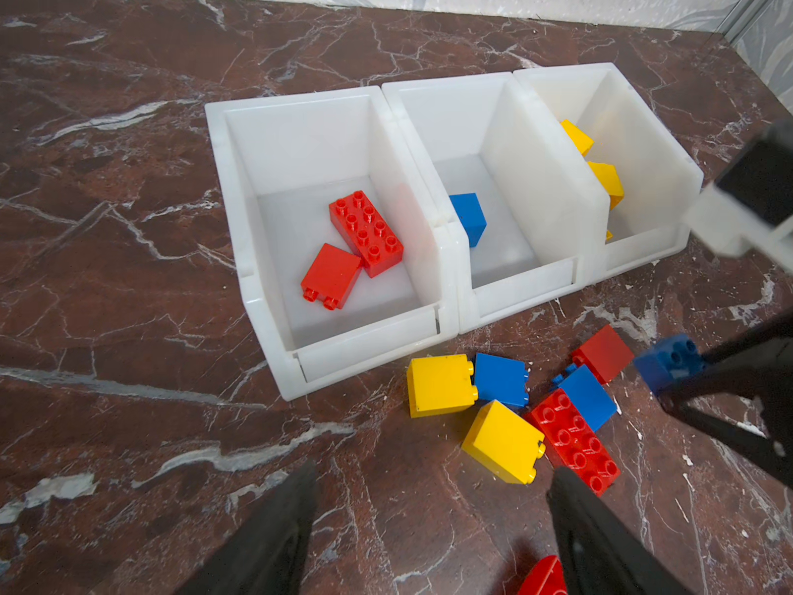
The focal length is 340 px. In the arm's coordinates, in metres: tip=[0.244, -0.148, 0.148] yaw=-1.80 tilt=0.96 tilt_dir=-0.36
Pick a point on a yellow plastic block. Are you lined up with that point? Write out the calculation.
Yellow plastic block: pixel (504, 443)
Going straight down, the gripper lands at: (388, 486)
Offset right in the image: about 0.069 m
Offset up in the image: about 0.022 m
Image right, in the arm's axes = (cos(yaw), sin(yaw)) = (cos(-1.80), sin(-1.80)) = (-0.227, -0.974)
Image up, in the arm's axes = (-sin(yaw), cos(yaw)) = (0.974, -0.227)
Move = offset right * image right + offset up * image up = 0.069 * (-0.227, -0.974) + 0.022 * (0.974, -0.227) = (0.006, -0.072) m
New position = tip + move = (0.244, -0.148) + (0.006, -0.072) = (0.250, -0.220) m
Length of the move = sqrt(0.006^2 + (-0.072)^2) = 0.072 m
Lined up (within 0.02 m)? 0.072 >= 0.02, so no
